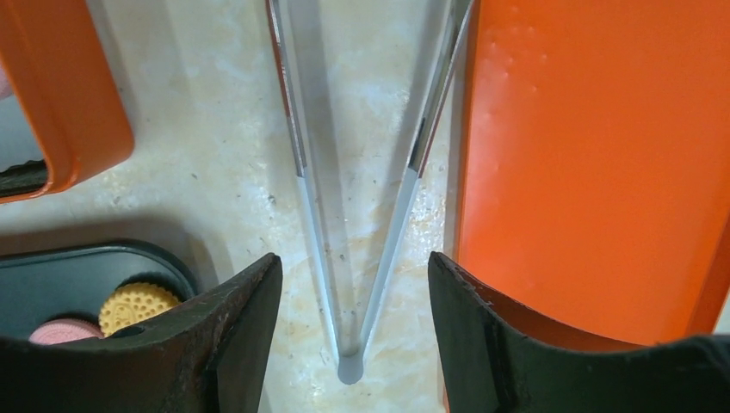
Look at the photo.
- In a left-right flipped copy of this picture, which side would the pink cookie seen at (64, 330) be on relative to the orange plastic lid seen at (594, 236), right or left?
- Right
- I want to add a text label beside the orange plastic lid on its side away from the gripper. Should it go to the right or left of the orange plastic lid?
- Right
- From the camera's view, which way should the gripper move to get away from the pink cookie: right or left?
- Right
